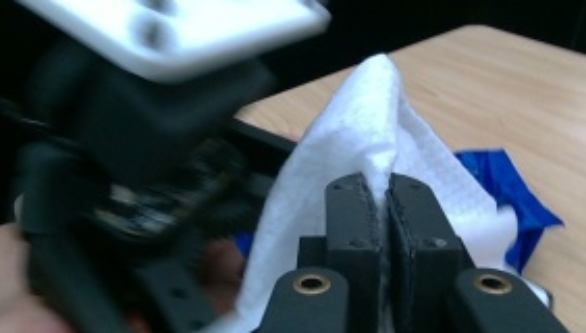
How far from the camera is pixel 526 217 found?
25.1 cm

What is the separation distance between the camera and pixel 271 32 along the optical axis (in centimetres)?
8.6

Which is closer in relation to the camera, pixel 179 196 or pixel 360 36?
pixel 179 196

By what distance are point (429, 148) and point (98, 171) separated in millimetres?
102

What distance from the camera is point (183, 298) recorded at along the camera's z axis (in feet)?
0.303

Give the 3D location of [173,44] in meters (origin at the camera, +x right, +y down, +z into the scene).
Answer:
(-0.018, -0.019, 0.072)

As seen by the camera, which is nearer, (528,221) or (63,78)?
(63,78)

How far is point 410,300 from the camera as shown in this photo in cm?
8.7

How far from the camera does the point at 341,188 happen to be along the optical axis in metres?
0.113

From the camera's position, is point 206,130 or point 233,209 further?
point 233,209

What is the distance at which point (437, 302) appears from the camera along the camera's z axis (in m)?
0.086

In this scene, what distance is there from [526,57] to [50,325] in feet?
1.828

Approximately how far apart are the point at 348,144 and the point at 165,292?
6.3 centimetres

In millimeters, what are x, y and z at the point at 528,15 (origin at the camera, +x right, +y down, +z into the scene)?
(678, -434, 1249)

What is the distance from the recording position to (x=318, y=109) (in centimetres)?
48.3

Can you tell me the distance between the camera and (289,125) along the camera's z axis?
1.524ft

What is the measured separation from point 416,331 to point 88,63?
80mm

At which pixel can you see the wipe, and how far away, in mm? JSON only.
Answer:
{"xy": [366, 123], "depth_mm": 129}
